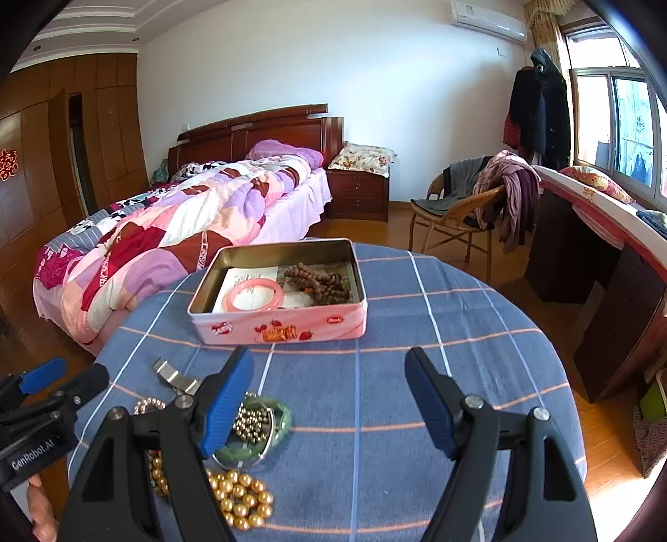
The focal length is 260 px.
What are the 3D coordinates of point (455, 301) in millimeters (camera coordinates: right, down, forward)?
(169, 22, 302)

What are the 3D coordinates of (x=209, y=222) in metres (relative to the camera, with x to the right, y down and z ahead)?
(-0.411, -0.220, 0.822)

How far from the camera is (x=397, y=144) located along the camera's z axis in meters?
2.082

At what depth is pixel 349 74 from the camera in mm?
1773

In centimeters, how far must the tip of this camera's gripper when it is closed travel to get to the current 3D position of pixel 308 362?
13.1

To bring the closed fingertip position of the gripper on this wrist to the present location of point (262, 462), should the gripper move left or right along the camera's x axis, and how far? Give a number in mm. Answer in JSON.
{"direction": "left", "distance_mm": 51}

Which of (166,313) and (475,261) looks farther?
(475,261)

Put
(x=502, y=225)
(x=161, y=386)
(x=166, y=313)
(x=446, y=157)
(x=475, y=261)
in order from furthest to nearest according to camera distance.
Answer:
(x=446, y=157) > (x=475, y=261) > (x=502, y=225) > (x=166, y=313) > (x=161, y=386)

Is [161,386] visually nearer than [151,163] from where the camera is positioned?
Yes

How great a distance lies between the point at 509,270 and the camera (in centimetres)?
141.1

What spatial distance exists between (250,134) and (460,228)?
2.108 metres

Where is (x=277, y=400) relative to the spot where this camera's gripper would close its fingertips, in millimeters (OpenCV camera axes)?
(-41, 61, 68)

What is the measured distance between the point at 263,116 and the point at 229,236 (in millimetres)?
1990

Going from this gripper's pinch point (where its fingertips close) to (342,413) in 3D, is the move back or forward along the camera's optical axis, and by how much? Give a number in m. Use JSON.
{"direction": "forward", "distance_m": 0.072}

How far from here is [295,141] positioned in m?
2.056

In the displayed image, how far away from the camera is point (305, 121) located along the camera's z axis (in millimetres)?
1990

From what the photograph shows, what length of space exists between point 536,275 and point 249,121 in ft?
9.023

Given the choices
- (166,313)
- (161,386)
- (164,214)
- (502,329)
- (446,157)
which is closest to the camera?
(161,386)

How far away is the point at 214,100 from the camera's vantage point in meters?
2.077

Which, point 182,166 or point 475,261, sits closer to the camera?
point 475,261

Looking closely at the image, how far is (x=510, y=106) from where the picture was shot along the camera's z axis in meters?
1.281

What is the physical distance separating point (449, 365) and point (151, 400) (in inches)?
12.08

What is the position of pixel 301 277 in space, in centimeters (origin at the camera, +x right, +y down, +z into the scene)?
(-3.2, -1.0, 34.0)

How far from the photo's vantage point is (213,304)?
1.056 feet

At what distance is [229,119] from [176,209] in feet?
6.506

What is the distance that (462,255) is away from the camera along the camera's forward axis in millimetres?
1570

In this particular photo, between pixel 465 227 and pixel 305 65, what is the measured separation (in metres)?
2.146
